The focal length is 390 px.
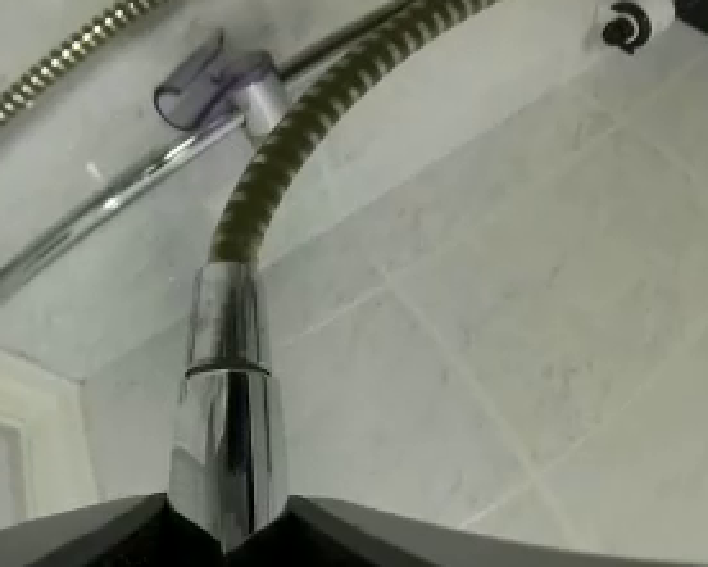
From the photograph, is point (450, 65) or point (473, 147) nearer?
point (450, 65)

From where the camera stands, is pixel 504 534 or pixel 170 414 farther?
pixel 170 414

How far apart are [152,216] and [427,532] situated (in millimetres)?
328

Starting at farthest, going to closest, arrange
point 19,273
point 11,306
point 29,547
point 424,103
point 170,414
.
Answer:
point 424,103 > point 170,414 > point 11,306 > point 19,273 > point 29,547

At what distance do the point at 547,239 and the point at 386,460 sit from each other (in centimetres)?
28.3

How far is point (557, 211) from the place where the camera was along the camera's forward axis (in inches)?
17.47

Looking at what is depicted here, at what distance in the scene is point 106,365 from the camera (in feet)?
1.356

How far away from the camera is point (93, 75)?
0.666 feet

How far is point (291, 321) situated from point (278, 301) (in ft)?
0.103

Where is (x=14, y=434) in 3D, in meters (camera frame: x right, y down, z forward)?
(-0.373, 0.178, 0.309)

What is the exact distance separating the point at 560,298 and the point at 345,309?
21.7 centimetres

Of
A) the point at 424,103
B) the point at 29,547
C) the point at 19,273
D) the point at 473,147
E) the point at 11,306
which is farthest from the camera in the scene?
the point at 473,147

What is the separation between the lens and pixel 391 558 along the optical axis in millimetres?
65

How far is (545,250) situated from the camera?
1.388ft

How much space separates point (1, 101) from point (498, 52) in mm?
480

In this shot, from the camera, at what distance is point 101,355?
1.308 ft

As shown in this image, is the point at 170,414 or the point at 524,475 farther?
the point at 170,414

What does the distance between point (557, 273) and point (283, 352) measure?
0.294 metres

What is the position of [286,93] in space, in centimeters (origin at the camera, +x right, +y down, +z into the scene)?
(-4.0, -12.7, 24.6)

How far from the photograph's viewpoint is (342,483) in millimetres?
330

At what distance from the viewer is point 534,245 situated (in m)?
0.427

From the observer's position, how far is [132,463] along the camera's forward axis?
13.72 inches

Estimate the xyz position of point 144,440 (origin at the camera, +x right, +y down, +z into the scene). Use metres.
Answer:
(-0.219, 0.175, 0.361)
